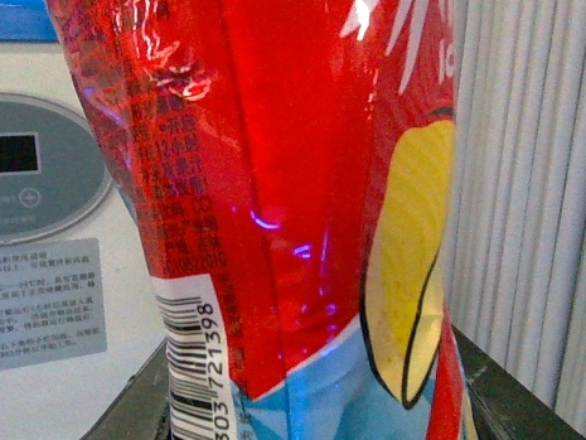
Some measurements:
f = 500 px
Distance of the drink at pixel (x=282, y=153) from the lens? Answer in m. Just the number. 0.061
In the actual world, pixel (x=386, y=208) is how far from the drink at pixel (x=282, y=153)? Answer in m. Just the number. 0.016
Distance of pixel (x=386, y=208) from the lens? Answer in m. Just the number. 0.066
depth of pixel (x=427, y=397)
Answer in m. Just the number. 0.073
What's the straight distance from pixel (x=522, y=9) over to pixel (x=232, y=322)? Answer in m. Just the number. 0.648
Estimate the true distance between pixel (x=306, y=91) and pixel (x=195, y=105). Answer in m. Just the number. 0.014
